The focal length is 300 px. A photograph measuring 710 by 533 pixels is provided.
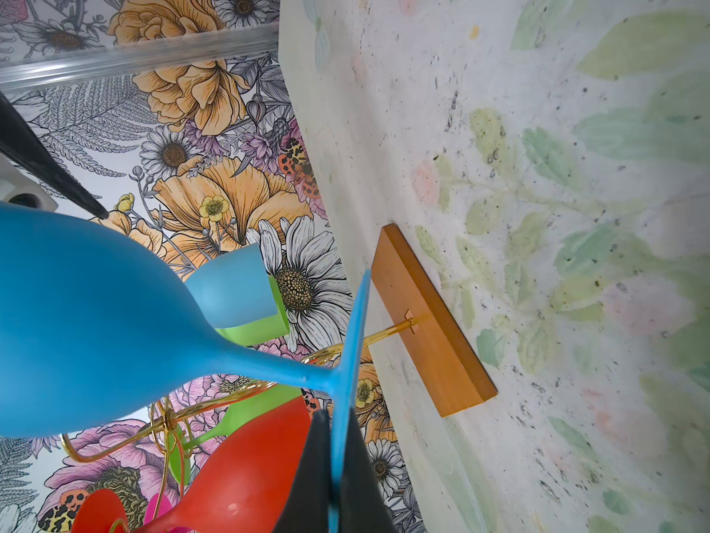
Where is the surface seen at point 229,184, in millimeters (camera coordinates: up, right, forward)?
(180, -298, 681)

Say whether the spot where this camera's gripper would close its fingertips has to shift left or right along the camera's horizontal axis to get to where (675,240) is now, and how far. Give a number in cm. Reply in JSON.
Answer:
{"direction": "right", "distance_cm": 15.5}

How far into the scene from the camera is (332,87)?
1.488 ft

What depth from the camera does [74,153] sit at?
1.959 feet

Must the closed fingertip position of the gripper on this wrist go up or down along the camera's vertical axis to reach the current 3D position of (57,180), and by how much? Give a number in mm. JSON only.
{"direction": "up", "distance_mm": 83}

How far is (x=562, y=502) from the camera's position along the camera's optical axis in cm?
27.6

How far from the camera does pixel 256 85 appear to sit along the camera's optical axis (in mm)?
714

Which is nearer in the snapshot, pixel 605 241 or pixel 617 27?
pixel 617 27

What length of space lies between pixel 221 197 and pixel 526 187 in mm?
641

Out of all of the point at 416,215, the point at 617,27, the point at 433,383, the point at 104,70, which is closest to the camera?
the point at 617,27

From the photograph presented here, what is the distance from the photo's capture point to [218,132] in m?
0.682

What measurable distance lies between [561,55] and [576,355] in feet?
0.570

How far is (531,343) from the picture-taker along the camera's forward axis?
0.248 metres

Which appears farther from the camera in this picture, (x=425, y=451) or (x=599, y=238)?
(x=425, y=451)

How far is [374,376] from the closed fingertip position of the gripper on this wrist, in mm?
685

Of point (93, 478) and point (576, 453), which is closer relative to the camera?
point (576, 453)

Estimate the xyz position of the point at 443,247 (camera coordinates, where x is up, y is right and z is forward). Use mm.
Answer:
(19, 90, 317)

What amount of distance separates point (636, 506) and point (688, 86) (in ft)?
0.763

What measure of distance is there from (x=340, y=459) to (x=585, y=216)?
0.187 m

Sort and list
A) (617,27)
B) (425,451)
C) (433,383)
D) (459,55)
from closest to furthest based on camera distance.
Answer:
(617,27) < (459,55) < (433,383) < (425,451)

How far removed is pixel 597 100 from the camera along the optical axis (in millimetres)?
158

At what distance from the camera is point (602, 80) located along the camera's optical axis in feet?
0.502

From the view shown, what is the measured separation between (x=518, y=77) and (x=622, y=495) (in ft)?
0.872

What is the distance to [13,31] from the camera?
1.622 ft

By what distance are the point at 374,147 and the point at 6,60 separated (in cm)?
76.9

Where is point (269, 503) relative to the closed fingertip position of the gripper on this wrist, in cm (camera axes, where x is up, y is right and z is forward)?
(-10.7, -5.3, 11.5)

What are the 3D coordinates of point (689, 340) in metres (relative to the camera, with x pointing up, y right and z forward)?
(-0.033, 0.160, 0.158)
